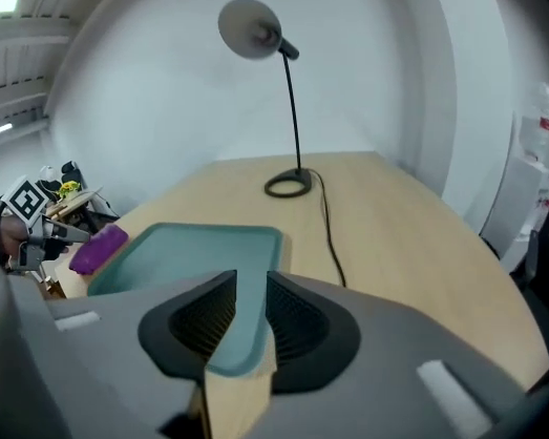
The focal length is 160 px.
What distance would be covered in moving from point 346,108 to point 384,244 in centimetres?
72.1

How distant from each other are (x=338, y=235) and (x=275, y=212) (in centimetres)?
15.1

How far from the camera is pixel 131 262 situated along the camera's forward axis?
0.254m

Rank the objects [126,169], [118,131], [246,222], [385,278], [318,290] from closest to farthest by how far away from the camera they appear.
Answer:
[318,290]
[385,278]
[246,222]
[118,131]
[126,169]

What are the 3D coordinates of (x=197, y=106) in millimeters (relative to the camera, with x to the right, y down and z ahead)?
(-447, -664, 725)

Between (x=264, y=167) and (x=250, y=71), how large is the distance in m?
0.528

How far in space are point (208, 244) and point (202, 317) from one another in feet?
0.792

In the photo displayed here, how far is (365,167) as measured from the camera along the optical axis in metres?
0.536

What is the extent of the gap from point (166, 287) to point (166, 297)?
11 millimetres

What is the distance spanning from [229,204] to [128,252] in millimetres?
282

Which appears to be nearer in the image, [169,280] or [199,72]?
[169,280]

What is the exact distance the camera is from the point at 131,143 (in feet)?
2.962

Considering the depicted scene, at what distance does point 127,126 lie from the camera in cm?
82.9

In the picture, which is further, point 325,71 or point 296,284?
point 325,71

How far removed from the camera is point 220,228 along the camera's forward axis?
13.19 inches

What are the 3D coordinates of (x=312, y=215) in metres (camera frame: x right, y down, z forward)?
(0.082, -0.007, 0.341)

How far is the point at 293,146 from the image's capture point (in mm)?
792

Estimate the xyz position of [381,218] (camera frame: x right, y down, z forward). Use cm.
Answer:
(21.8, 0.4, 29.7)

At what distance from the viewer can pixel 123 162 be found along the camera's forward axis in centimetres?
101.1

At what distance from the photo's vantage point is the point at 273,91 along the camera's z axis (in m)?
0.645

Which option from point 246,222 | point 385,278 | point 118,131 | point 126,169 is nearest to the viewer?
point 385,278

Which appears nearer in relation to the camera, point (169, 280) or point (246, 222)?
point (169, 280)

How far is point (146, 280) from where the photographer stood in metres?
0.219
